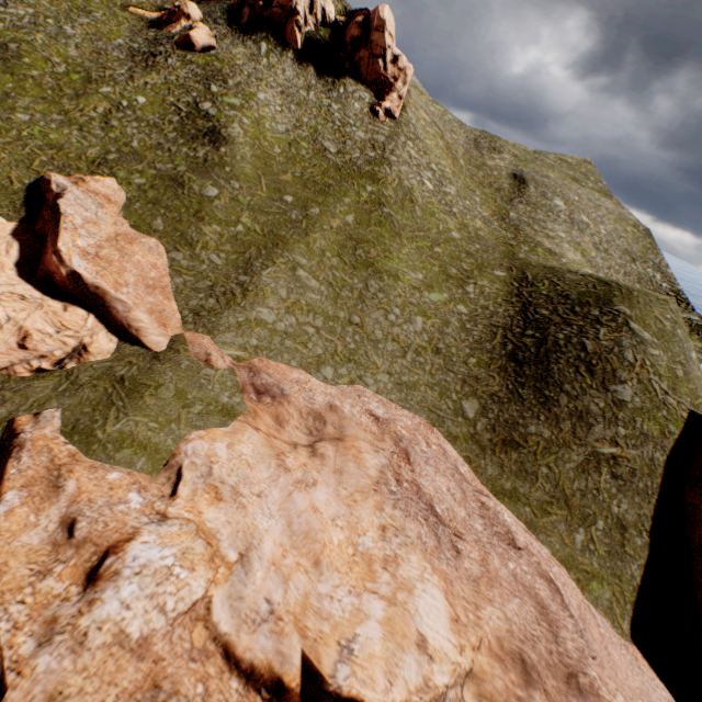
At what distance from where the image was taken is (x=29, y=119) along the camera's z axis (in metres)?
29.3

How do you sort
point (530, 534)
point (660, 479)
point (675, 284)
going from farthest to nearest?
point (675, 284) > point (660, 479) > point (530, 534)

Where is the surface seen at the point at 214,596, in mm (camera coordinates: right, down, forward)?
(-5088, 9134, 13078)

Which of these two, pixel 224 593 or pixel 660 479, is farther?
pixel 660 479

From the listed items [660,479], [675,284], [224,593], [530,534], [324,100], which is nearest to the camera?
[224,593]

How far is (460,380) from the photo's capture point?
25.6 meters

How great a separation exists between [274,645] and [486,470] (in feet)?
49.8

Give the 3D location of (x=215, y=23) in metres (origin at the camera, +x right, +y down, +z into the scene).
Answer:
(-16.35, -39.53, 42.38)

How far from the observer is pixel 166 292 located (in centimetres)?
2286

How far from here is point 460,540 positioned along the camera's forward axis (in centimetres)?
1758

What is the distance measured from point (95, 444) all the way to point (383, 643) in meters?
15.1

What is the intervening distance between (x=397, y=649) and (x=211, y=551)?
8141 mm

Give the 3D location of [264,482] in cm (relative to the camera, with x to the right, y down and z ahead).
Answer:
(-415, 633, 1694)

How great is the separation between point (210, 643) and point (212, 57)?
5115cm

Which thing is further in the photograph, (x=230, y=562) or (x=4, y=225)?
(x=4, y=225)

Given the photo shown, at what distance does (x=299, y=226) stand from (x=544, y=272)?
75.5 ft

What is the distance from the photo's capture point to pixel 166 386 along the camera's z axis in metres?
18.9

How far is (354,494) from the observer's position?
57.8ft

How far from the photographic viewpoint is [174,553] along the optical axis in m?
13.1

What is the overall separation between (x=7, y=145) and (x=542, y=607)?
154ft

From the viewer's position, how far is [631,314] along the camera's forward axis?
27406 mm

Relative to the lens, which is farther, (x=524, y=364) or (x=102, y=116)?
(x=102, y=116)

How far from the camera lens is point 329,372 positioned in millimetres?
22984
